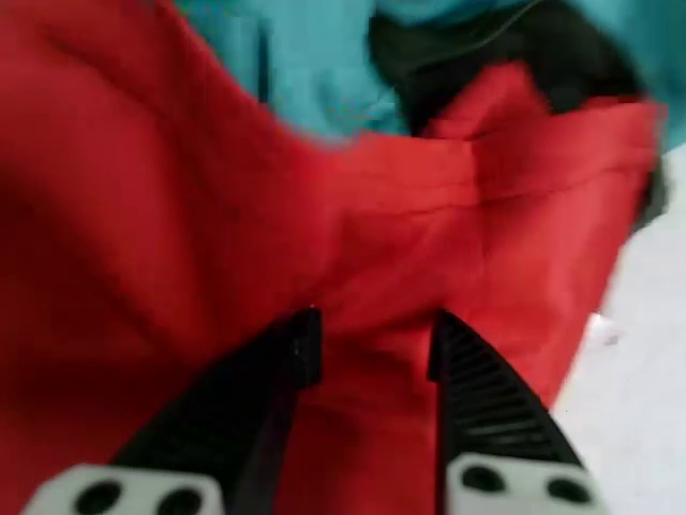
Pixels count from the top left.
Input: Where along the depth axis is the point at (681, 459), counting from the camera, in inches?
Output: 6.6 inches from the camera.
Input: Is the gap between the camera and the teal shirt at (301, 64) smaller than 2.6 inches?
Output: No.
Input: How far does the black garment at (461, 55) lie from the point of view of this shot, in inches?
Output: The black garment at (461, 55) sits about 5.4 inches away.
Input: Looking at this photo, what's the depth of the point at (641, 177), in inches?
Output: Close to 5.5 inches.
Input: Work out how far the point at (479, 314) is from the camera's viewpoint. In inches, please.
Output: Approximately 5.6 inches.
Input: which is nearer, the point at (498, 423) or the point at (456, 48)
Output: The closer one is the point at (498, 423).
